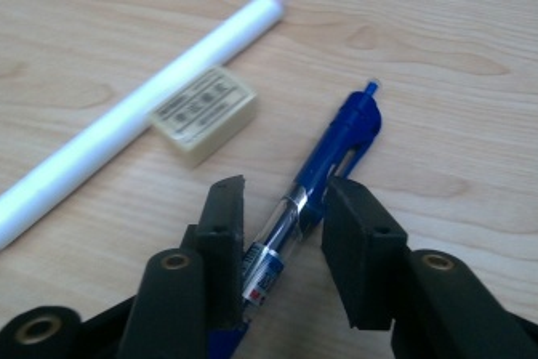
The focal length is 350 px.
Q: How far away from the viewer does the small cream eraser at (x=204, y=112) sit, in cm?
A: 11.7 cm.
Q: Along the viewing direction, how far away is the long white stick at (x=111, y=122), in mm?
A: 118 mm.
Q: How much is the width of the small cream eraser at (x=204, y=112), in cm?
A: 3.2 cm.
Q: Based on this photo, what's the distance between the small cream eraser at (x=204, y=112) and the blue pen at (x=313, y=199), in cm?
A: 4.8 cm.
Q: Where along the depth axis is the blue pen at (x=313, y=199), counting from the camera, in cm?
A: 9.5 cm.
